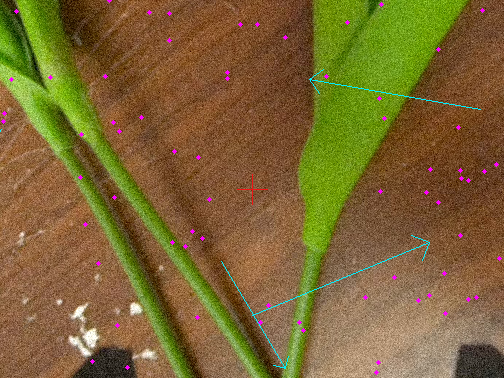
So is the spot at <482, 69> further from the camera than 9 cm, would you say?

Yes.

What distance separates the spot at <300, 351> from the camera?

15.5 cm.

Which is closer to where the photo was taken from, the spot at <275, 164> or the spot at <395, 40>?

The spot at <395, 40>.

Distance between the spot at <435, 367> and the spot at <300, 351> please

3.8 cm.

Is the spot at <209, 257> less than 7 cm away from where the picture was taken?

No.

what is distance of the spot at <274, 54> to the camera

14.8 cm.

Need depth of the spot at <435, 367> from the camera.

14.7 cm.

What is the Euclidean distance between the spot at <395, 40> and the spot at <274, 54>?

4.2 cm.

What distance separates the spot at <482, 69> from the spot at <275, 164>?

6.5 cm.

